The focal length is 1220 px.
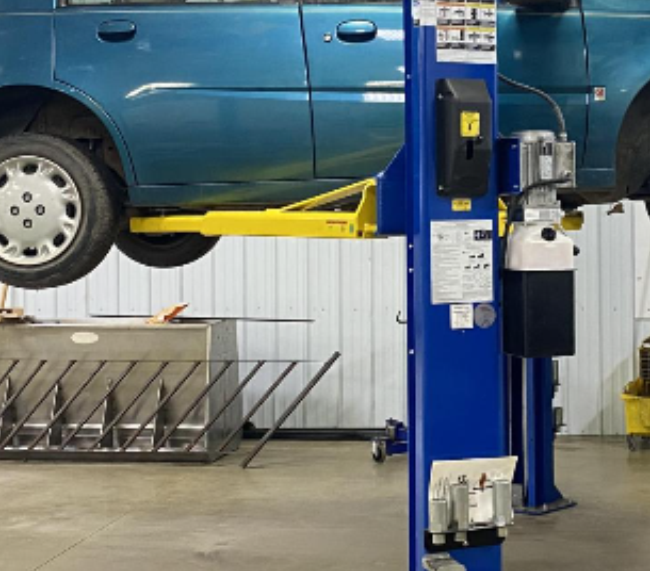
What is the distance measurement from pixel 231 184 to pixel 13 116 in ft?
2.93

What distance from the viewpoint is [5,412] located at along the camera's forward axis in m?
8.87

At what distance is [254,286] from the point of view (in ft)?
31.1

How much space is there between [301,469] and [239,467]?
434mm

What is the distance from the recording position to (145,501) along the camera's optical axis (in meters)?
7.17

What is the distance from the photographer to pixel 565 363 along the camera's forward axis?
8.84m

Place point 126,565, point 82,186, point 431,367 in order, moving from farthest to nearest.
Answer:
point 126,565, point 82,186, point 431,367

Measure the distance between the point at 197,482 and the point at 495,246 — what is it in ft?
14.7

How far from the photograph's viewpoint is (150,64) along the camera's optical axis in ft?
13.8

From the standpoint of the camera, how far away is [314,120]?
162 inches

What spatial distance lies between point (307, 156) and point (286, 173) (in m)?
0.10

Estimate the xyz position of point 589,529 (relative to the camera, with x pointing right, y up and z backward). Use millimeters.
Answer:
(1321, -1225, -6022)

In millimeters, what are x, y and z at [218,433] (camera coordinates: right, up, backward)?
(-729, -1029, -8642)

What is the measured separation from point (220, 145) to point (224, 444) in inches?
188

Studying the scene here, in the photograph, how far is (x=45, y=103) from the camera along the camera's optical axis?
14.8 ft

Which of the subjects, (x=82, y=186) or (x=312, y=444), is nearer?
(x=82, y=186)

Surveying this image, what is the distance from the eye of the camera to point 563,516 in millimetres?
6318

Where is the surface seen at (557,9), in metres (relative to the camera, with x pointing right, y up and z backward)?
(0.78, 0.94, -4.08)

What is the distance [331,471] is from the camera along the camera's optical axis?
25.9ft

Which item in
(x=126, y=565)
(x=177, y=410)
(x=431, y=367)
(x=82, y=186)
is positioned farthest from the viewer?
(x=177, y=410)

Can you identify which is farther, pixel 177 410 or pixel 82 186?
pixel 177 410

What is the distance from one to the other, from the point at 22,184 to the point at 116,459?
14.7 ft

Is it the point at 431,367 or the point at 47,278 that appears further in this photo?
the point at 47,278
